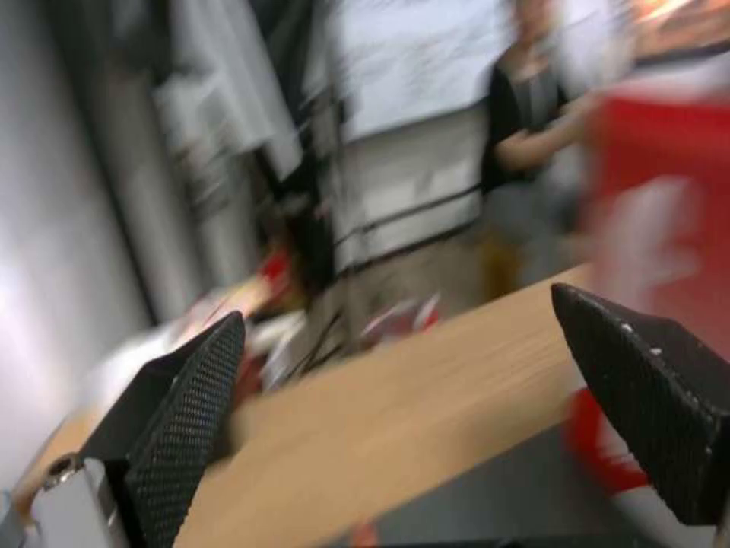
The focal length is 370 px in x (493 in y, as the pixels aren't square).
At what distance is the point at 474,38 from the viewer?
89.32 inches

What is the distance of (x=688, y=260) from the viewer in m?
0.29

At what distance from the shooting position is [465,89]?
236.3 centimetres

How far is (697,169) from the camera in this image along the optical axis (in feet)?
0.90
